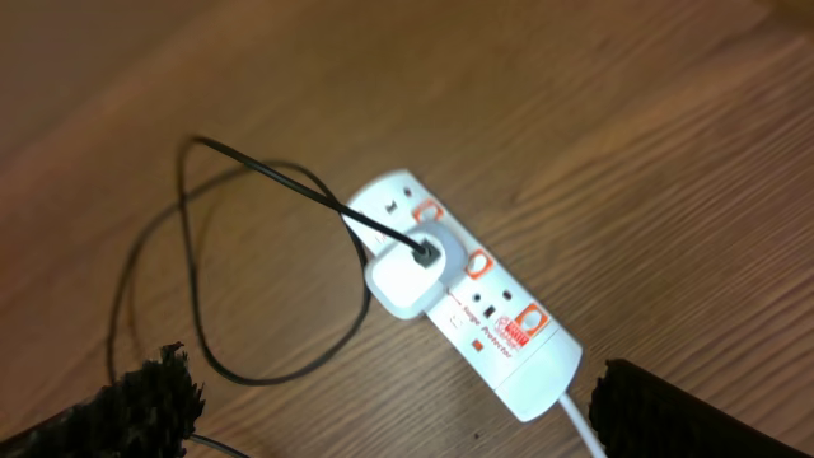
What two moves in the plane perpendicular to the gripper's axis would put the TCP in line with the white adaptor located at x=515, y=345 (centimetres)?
7.6 centimeters to the right and 12.0 centimeters down

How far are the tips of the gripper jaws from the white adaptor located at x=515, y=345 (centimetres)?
20.8 centimeters

